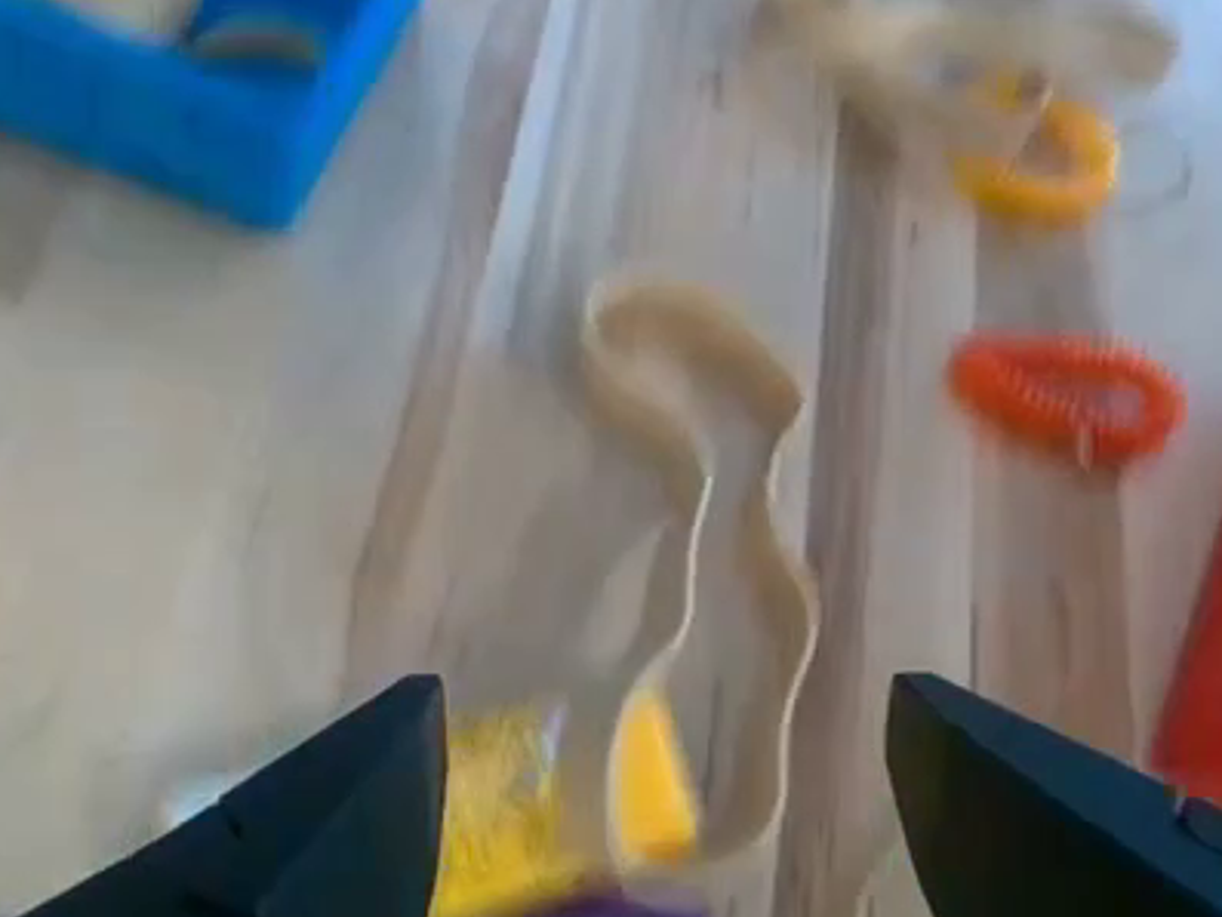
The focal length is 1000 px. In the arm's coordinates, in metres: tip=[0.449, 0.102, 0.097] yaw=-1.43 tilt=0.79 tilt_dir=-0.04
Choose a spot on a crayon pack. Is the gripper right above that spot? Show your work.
Crayon pack: at (546, 798)
Spot straight below the gripper: (574, 813)
Offset right in the image ≈ -0.005 m
Offset up in the image ≈ 0.004 m
Image right, in the arm's axes = (cos(yaw), sin(yaw)) = (cos(-1.43), sin(-1.43)) = (0.140, -0.990)
Image up, in the arm's axes = (-sin(yaw), cos(yaw)) = (0.990, 0.140)
Move = offset right · image right + offset up · image up = -0.005 · (0.140, -0.990) + 0.004 · (0.990, 0.140) = (0.003, 0.006) m
Goal = tip + move = (0.449, 0.102) + (0.003, 0.006) = (0.452, 0.108) m
Length of the move = √(0.003² + 0.006²) = 0.007 m
Lined up (within 0.02 m)? 0.007 < 0.02, so yes
